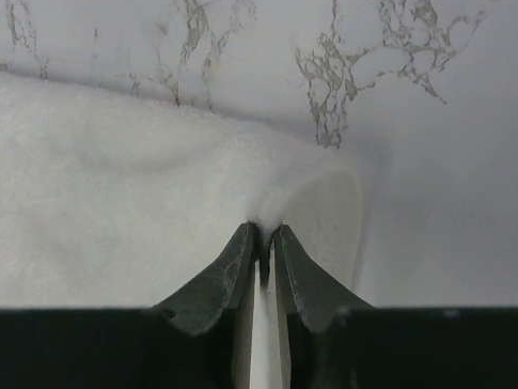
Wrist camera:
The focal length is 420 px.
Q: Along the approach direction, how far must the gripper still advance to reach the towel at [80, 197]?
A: 2.7 inches from the fingertips.
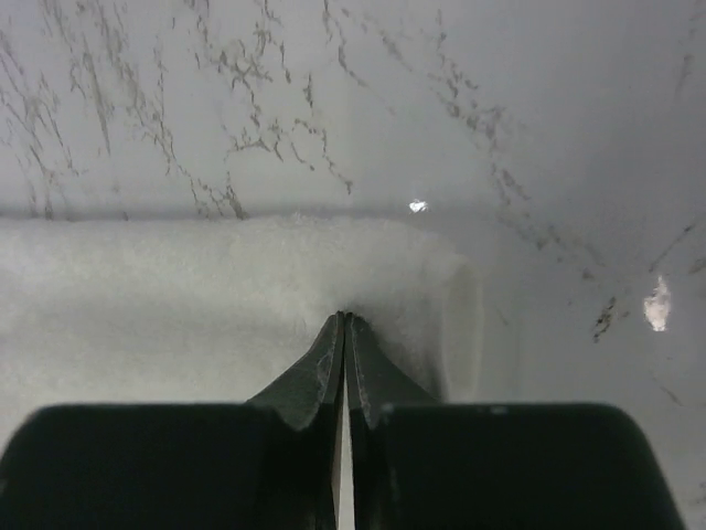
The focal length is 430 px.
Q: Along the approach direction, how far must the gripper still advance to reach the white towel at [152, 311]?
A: 1.1 inches from the fingertips.
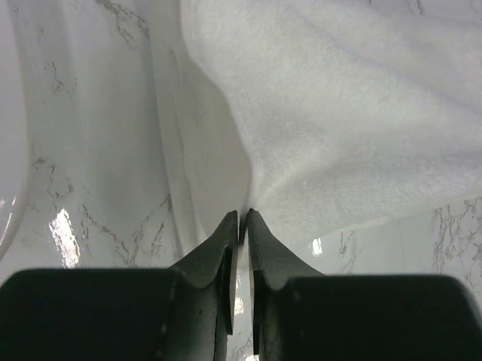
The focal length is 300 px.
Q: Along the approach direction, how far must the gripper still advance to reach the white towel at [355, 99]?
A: 6.0 inches from the fingertips.
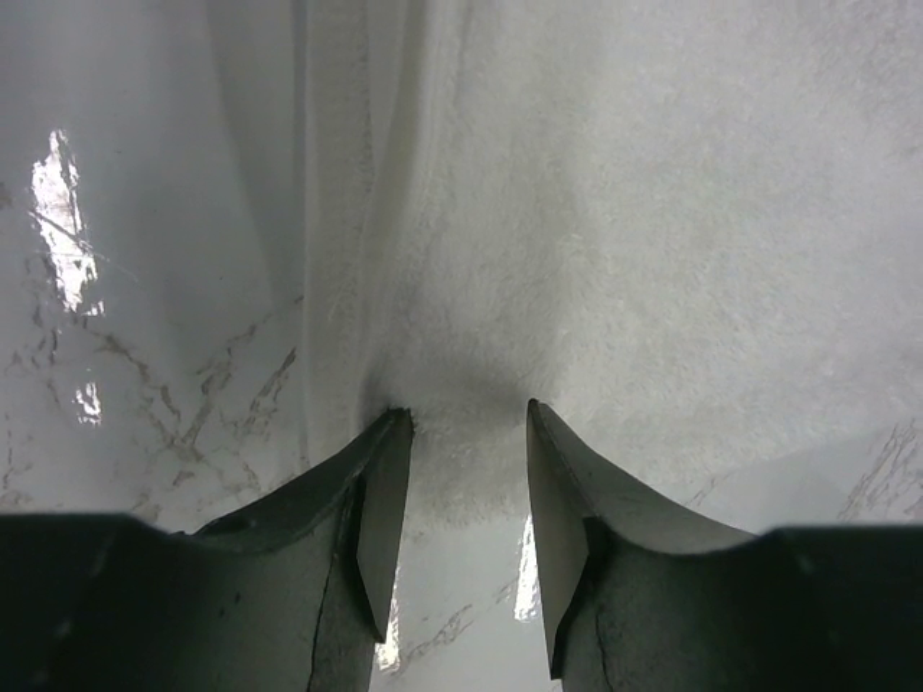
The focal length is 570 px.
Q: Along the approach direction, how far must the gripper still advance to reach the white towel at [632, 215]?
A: 2.0 inches from the fingertips.
